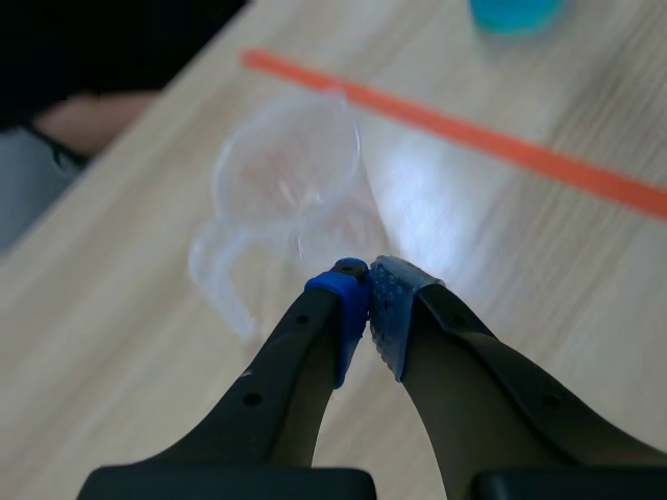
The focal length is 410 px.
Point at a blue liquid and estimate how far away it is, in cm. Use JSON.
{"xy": [498, 16], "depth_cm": 32.8}
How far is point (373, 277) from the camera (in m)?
0.12
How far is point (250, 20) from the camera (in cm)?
48.2
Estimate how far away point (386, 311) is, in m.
0.11
